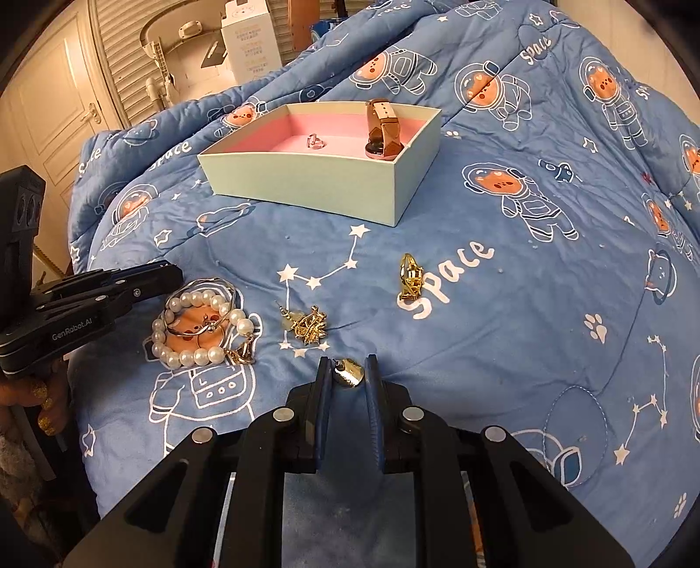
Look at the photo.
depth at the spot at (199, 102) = 0.280 m
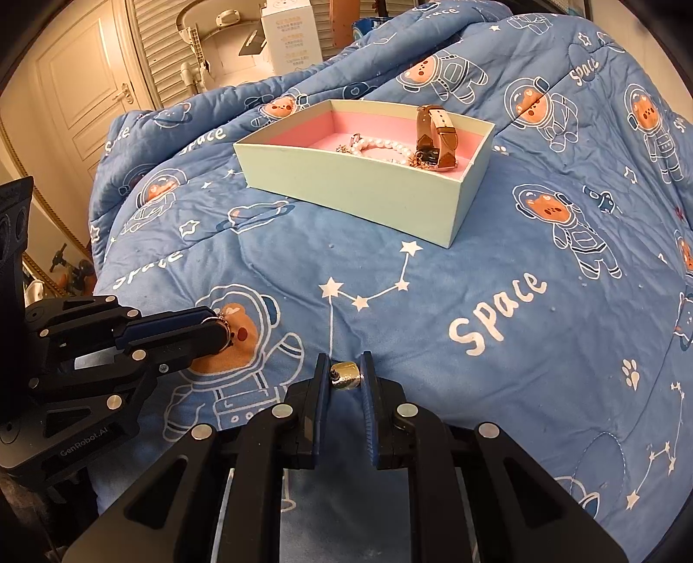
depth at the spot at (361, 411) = 0.105 m
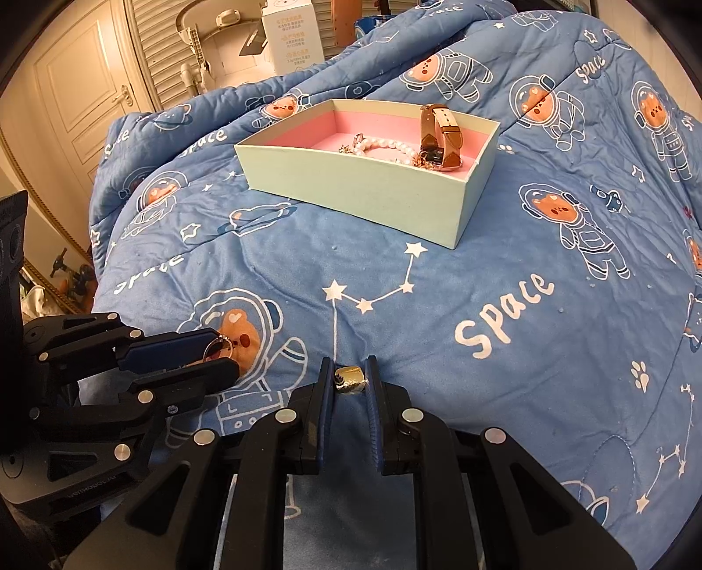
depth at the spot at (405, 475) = 0.087 m
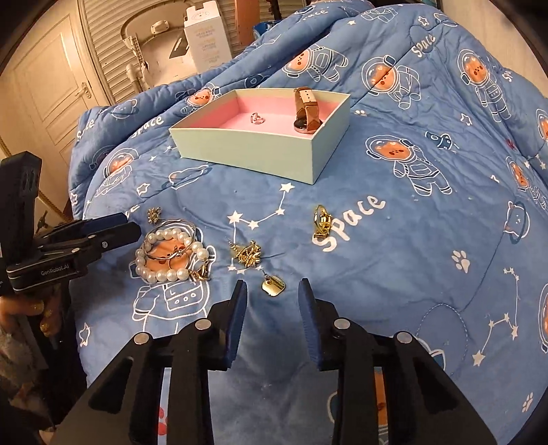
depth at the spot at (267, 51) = 0.284 m
